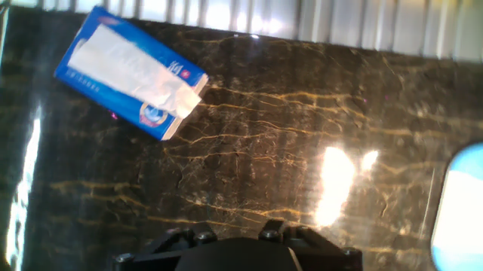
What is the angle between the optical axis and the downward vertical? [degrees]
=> Around 1°
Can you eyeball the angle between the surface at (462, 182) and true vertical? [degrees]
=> Around 69°
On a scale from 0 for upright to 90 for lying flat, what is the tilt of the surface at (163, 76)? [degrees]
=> Around 80°
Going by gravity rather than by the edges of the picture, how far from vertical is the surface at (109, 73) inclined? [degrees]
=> Around 80°
